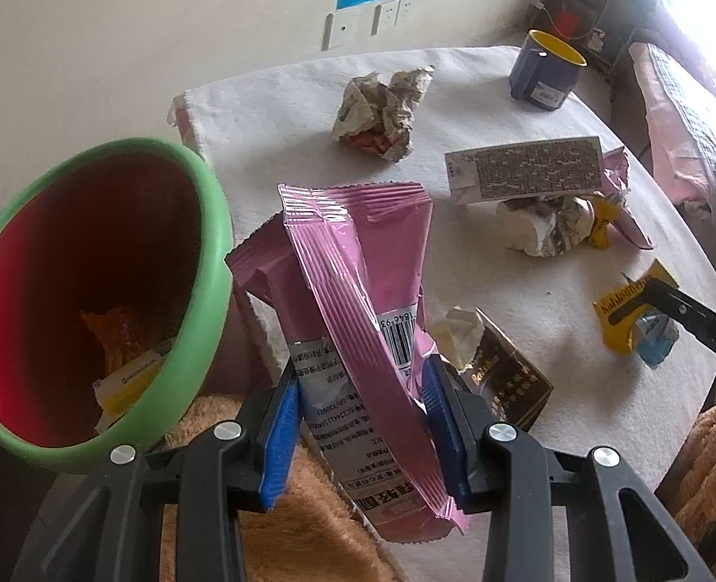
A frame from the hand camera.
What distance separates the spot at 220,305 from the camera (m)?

0.177

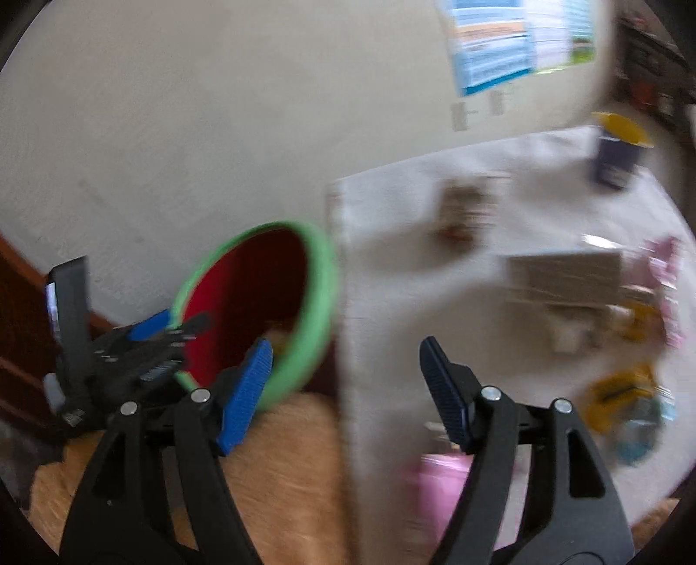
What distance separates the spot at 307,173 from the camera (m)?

0.505

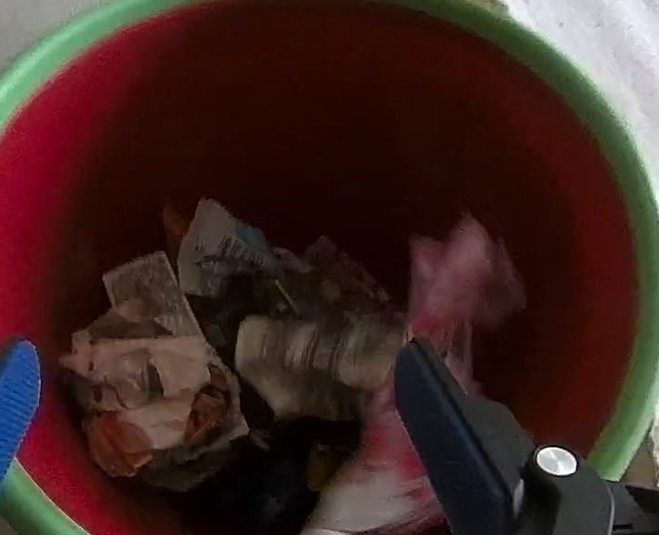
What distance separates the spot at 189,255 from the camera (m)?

0.295

